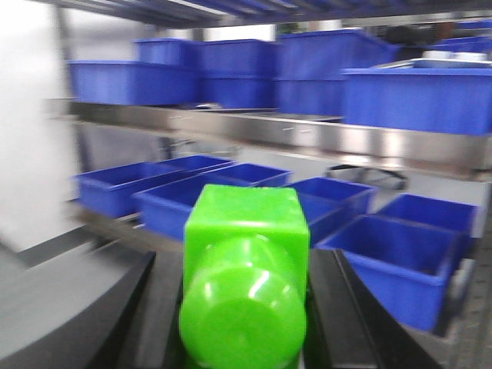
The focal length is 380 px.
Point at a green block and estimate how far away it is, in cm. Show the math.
Pixel: (246, 261)
Endpoints: (184, 275), (308, 279)
Apparent span = √((308 − 184)² + (279 − 275)²) = 124 px
Actual span ≈ 3.1 cm
Distance from the camera = focal length × actual span / apparent span = 380 × 3.1 / 124 = 9.5 cm
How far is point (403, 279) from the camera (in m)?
1.100
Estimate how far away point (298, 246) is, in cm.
9.5
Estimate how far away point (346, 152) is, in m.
1.055
